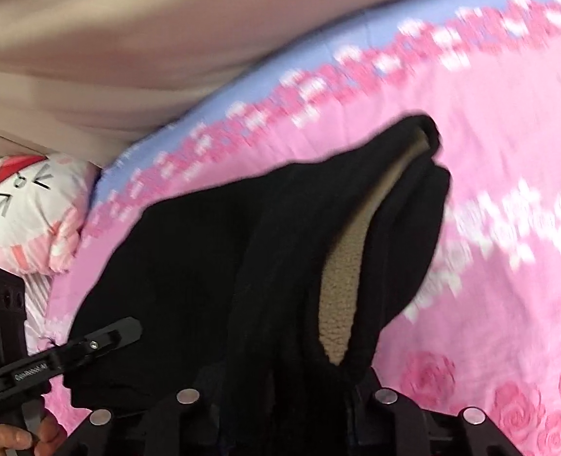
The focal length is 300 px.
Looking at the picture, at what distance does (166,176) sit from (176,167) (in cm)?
2.6

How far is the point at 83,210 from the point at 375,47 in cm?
75.6

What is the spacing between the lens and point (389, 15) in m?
0.340

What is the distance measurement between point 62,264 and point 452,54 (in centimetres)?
88.4

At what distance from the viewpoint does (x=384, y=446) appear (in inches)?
2.30

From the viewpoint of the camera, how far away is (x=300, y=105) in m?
0.353

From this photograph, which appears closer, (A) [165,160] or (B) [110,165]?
(A) [165,160]

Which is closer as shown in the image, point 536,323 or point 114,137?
point 536,323

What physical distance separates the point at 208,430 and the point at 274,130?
338 mm

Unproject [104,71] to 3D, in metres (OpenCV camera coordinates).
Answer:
(-0.297, -0.277, 0.396)

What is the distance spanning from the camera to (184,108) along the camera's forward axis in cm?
54.8

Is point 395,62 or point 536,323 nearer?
point 536,323

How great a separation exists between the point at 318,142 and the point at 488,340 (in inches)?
9.45

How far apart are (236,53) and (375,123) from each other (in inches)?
11.27

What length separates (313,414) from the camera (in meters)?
0.081

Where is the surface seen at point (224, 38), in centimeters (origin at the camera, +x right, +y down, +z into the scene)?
(-8.2, -28.2, 37.3)

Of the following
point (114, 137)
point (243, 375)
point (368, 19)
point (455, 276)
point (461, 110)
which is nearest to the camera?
point (243, 375)

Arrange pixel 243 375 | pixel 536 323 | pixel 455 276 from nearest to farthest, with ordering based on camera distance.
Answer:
pixel 243 375, pixel 536 323, pixel 455 276

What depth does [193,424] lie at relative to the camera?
6.8cm

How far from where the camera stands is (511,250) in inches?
5.93

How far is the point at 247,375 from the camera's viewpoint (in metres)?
0.070

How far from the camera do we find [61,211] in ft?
2.027

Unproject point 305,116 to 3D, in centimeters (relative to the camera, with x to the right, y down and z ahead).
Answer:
(2.8, -13.1, 33.5)
